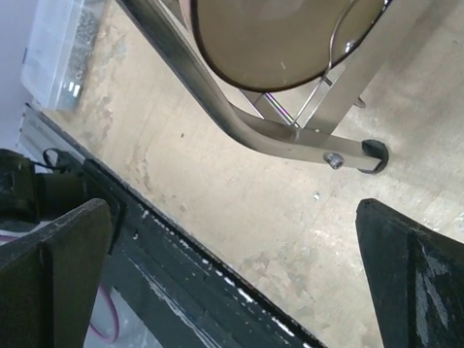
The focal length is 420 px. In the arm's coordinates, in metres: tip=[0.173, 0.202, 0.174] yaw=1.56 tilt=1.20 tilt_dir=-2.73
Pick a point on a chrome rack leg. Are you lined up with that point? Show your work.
Chrome rack leg: at (277, 139)
Going straight down, the gripper lands at: (425, 208)
Gap right in the picture ~ -0.019 m
Gap up in the picture ~ 0.032 m
Picture right, in the arm's axes = (cos(yaw), sin(yaw)) = (cos(1.56), sin(1.56)) = (0.011, 1.000)
Picture up, in the arm's axes = (-sin(yaw), cos(yaw)) = (-1.000, 0.011)
Move = gap right * picture right + gap up * picture up = -0.019 * (0.011, 1.000) + 0.032 * (-1.000, 0.011) = (-0.032, -0.019) m
Target = tip + move = (0.173, 0.202) + (-0.032, -0.019) = (0.141, 0.183) m
Length of the move = sqrt((-0.032)**2 + (-0.019)**2) = 0.037 m
Lined up (within 0.02 m)? 0.037 >= 0.02, so no
